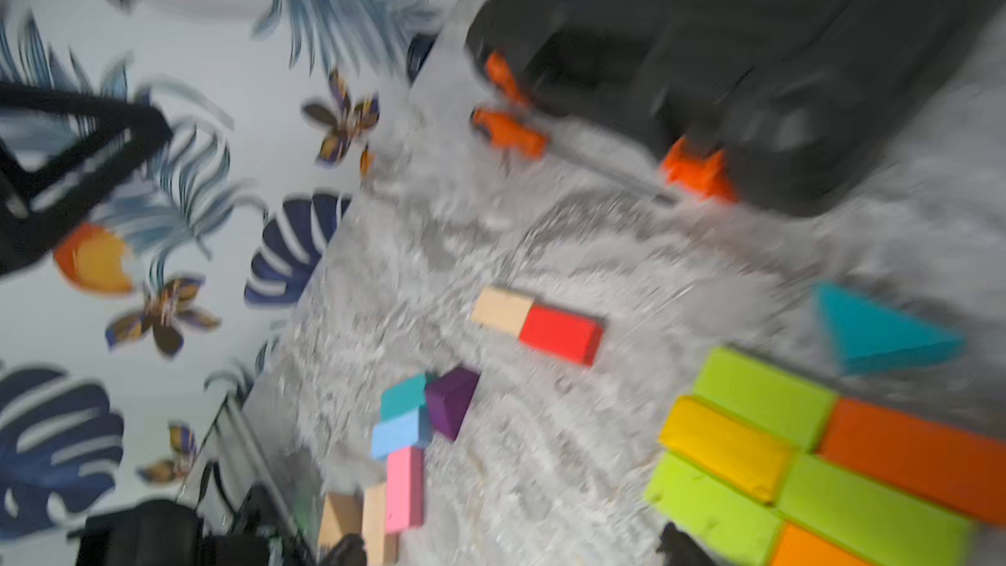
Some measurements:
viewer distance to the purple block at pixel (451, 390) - 33.3 centimetres
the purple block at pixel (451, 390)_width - 3.7 centimetres
